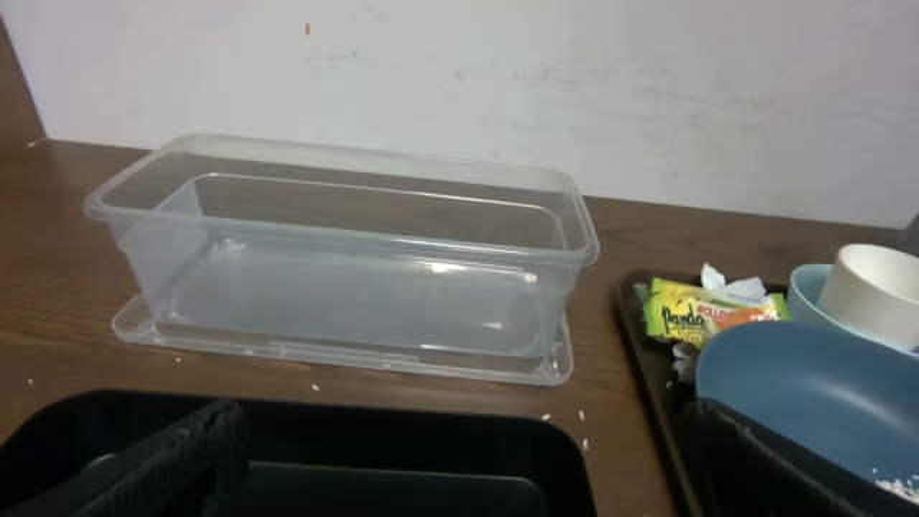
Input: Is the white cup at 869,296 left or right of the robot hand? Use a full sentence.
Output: With the gripper as reference, the white cup at 869,296 sits to the right.
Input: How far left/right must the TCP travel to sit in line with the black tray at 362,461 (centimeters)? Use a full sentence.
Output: The left/right gap between the gripper fingers and the black tray at 362,461 measures 5.4cm left.
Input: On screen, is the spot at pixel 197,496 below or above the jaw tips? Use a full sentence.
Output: The spot at pixel 197,496 appears below the jaw tips in the image.
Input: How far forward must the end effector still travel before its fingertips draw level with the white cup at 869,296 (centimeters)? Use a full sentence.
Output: Ignoring sideways offset, the white cup at 869,296 is ahead of the fingertips along the gripper's pointing direction by 20.8cm.
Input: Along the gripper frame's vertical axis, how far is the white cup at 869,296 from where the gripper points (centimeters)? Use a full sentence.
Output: The up/down offset of the white cup at 869,296 from the tool axis, in the tool frame, is 9.3cm down.
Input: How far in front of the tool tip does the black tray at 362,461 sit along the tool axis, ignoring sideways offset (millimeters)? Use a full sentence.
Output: Only counting the approach direction, the black tray at 362,461 is forward of the fingertip plane by 110mm.
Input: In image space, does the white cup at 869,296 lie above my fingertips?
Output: Yes.
